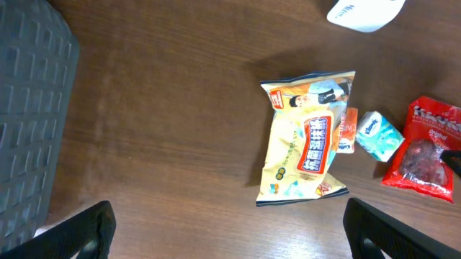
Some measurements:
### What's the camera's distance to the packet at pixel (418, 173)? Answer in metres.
About 0.384 m.

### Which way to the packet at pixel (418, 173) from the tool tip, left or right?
Right.

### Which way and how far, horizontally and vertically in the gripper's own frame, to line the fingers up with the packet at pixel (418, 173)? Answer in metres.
Right by 0.311 m, then down by 0.161 m.

